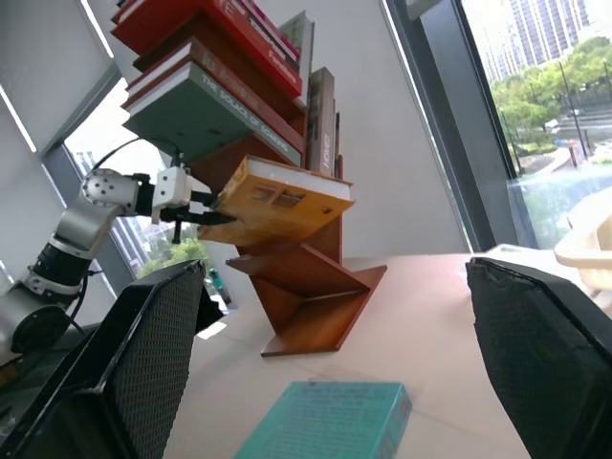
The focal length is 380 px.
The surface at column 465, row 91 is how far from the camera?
It's 84.7 centimetres away.
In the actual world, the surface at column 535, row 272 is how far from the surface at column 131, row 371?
Around 8.1 centimetres, point to point.
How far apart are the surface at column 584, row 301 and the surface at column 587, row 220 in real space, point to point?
44.0 centimetres
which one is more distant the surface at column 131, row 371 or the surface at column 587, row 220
I think the surface at column 587, row 220.
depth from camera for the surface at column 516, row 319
Roughly 7.7 centimetres.
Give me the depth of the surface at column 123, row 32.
53.9 centimetres, roughly.
